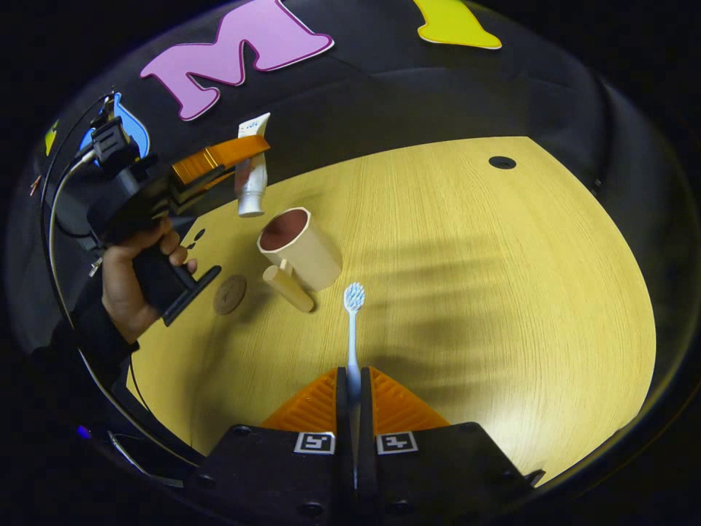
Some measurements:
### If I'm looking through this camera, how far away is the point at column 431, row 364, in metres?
approx. 0.209 m

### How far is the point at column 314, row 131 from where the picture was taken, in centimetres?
approx. 43.4 cm

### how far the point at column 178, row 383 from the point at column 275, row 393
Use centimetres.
approx. 27.2 cm

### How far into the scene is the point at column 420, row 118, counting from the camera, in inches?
approx. 15.4 in

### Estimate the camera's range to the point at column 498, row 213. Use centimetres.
approx. 28.5 cm

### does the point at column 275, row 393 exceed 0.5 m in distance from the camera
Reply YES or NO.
NO

